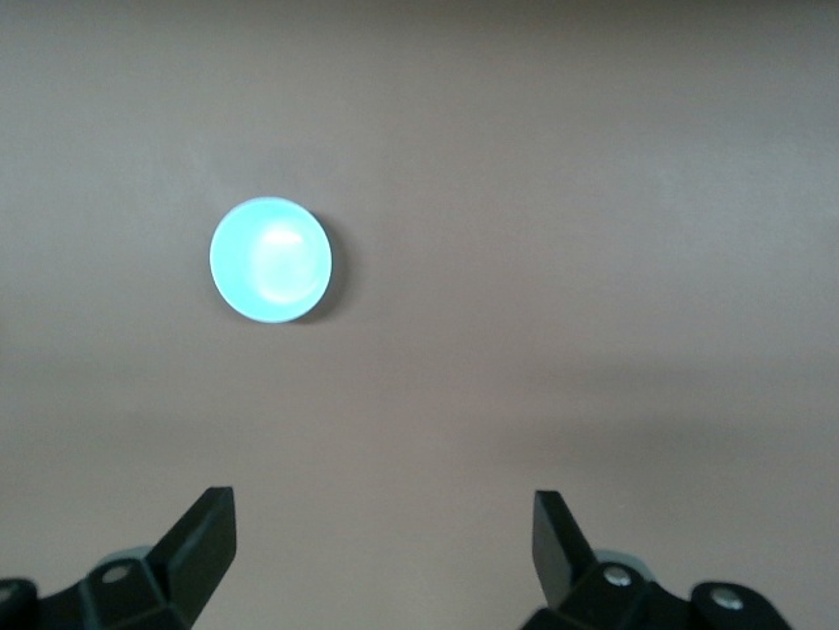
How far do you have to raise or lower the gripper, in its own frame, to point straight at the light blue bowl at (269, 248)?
It's 8.8 cm up.
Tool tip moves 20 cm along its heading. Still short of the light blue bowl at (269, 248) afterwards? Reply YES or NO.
YES
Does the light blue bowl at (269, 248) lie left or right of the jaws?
Easy: left.
